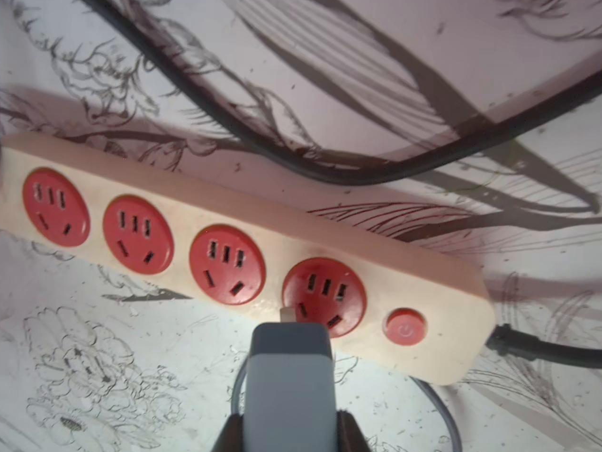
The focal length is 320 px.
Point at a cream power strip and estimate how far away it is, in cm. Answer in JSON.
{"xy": [448, 278], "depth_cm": 12.6}
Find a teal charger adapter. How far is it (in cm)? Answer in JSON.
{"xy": [290, 402], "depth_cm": 8.8}
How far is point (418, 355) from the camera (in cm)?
13.7
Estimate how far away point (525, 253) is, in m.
0.138
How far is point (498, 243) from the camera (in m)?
0.139
